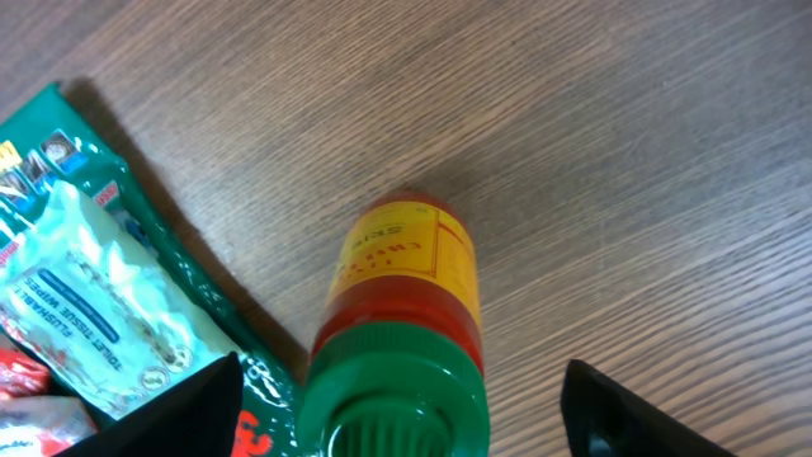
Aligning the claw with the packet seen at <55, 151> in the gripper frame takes eighteen centimetres left and two centimetres up.
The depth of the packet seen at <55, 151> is twenty-one centimetres.
